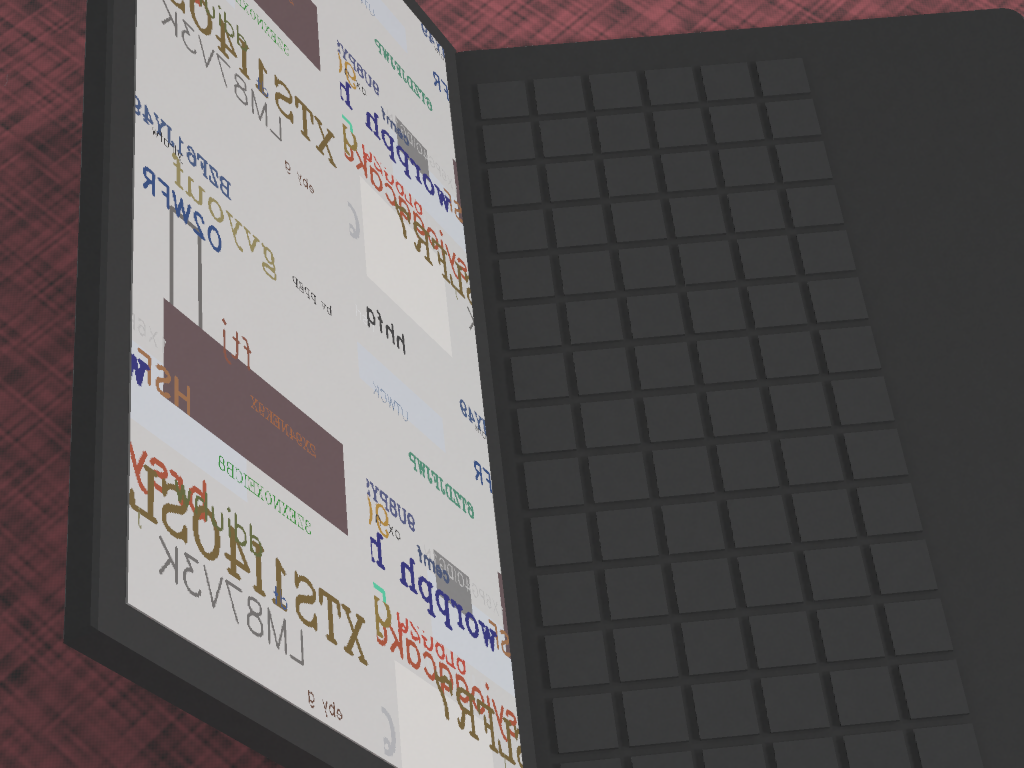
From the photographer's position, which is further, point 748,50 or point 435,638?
point 748,50

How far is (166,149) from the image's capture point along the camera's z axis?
0.445m

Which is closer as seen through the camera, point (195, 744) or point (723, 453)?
point (195, 744)

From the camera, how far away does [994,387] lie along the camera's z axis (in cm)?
58.0

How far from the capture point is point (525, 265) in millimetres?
607

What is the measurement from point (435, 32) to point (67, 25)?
0.138 m

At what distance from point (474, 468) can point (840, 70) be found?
210 millimetres

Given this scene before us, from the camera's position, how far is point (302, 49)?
1.769 feet

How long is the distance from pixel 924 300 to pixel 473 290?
5.51 inches

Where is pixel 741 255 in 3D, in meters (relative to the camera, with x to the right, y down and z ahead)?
(0.072, -0.041, 0.608)

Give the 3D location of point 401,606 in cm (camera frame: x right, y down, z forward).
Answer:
(-2.7, 5.4, 47.2)

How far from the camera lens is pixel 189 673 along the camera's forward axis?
0.378 m

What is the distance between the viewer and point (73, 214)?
0.638 metres

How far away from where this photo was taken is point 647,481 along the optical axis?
0.562 meters

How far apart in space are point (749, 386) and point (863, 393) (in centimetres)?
3.4

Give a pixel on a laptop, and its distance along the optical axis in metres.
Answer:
(554, 388), 0.580 metres

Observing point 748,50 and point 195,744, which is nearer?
point 195,744

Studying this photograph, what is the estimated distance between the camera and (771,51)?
0.660 m
